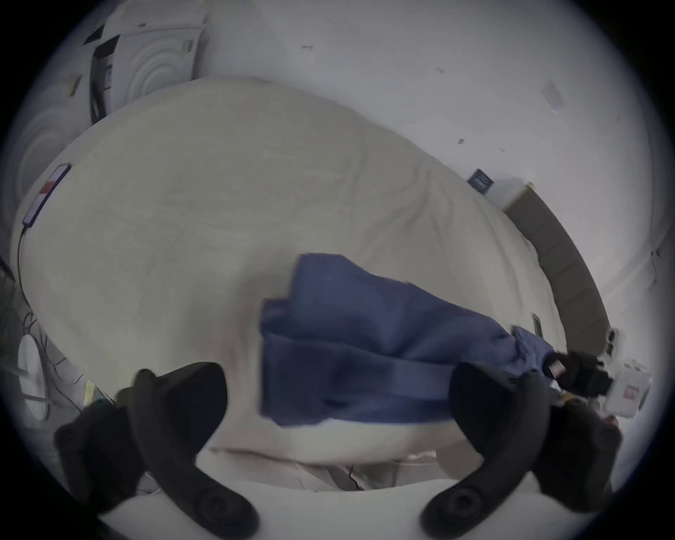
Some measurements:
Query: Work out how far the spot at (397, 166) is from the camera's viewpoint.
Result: roughly 18.3 in
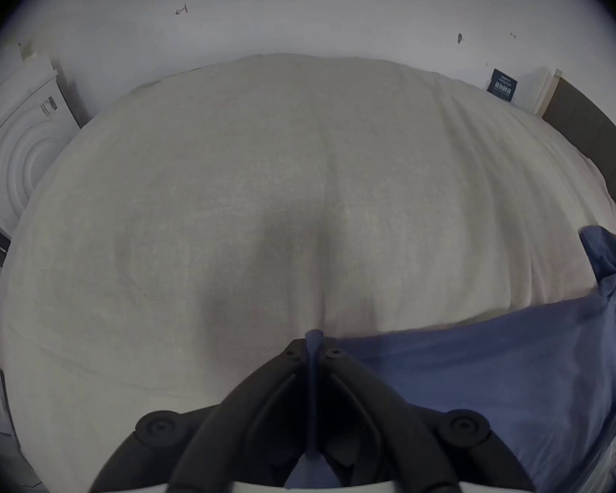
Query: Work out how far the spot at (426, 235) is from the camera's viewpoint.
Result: roughly 5.4 in
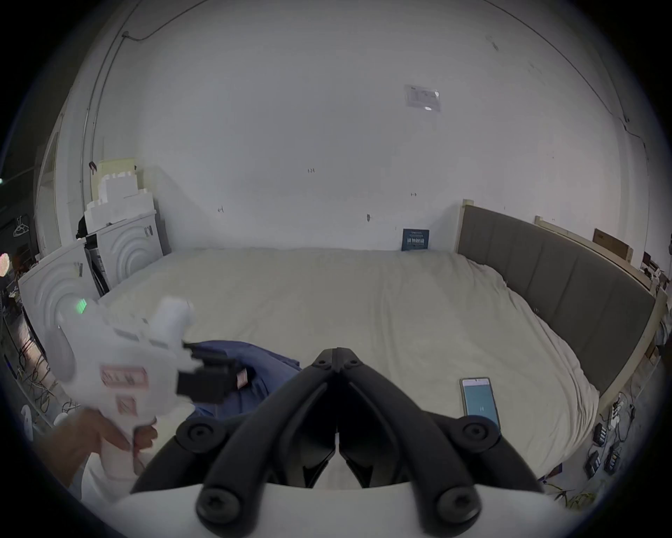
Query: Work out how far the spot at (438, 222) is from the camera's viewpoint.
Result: roughly 44.7 in
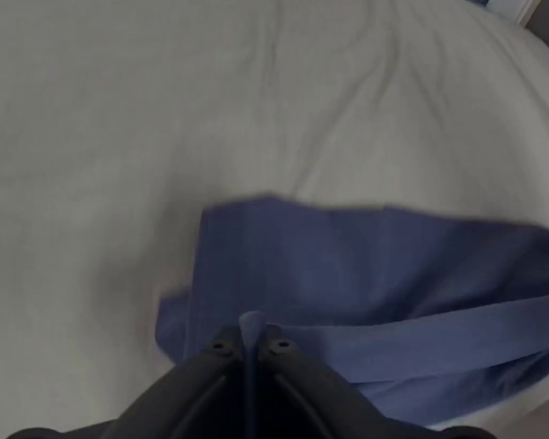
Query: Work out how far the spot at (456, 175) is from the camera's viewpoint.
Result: roughly 10.9 in
